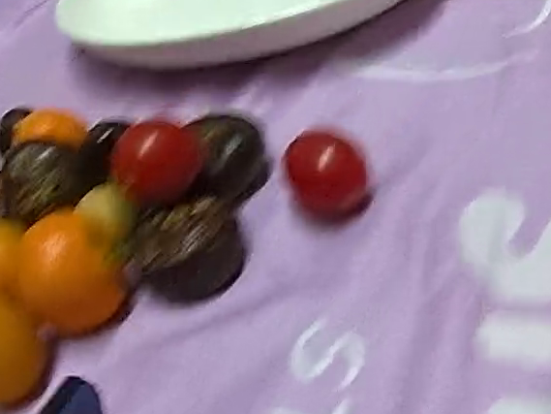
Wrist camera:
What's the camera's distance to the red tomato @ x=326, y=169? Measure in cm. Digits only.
19.9

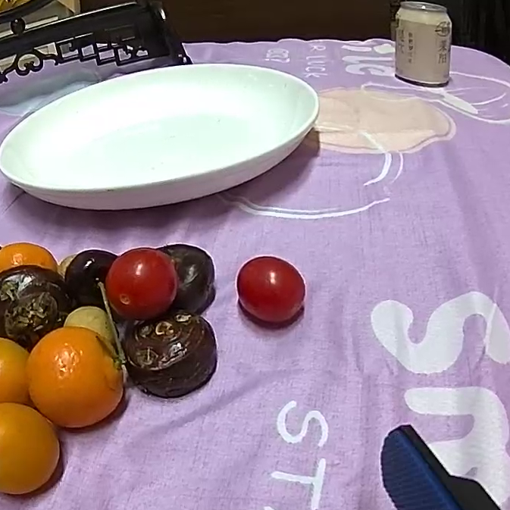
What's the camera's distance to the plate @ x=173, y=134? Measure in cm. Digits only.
37.7

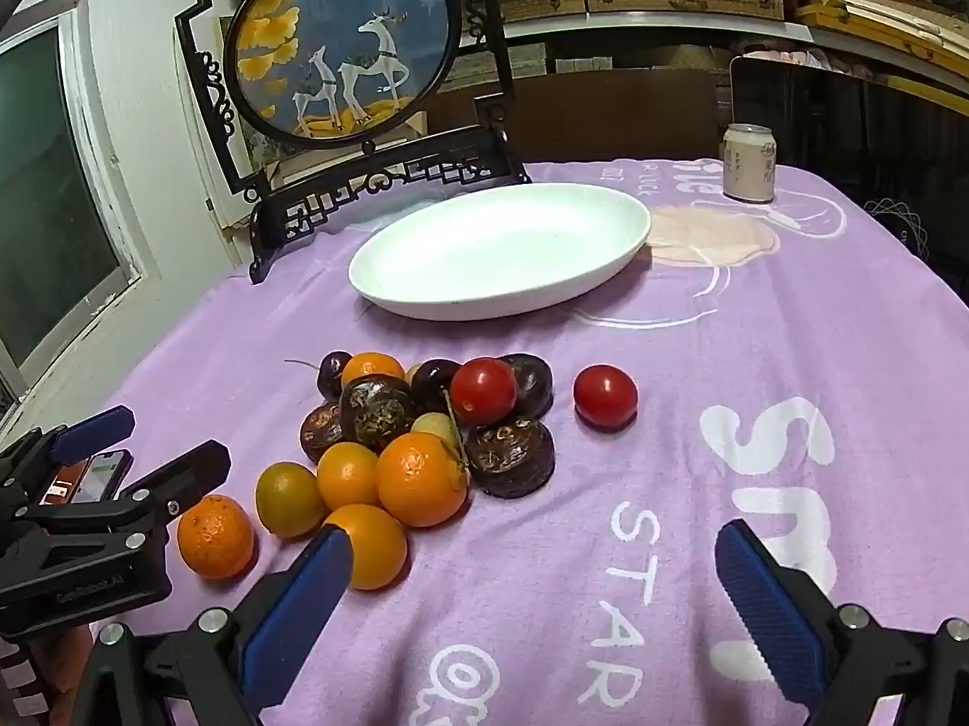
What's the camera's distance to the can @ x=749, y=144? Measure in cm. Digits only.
38.6

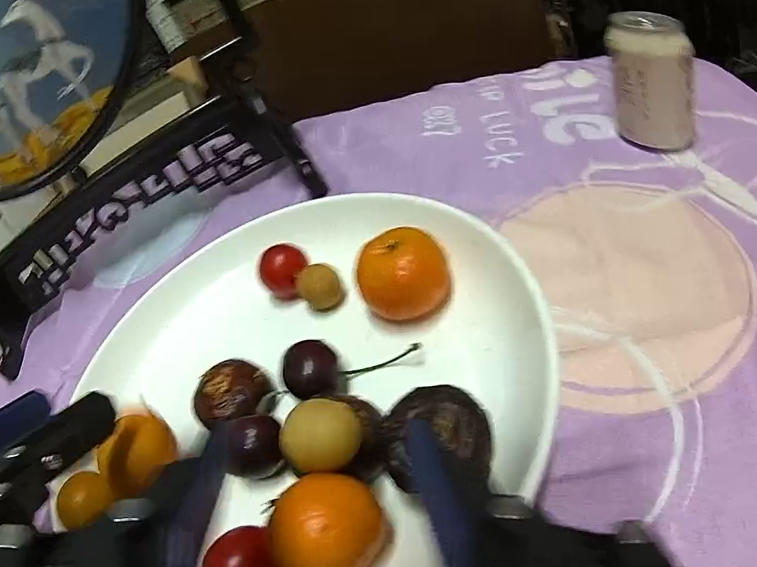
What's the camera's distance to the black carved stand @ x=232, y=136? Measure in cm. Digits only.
37.2

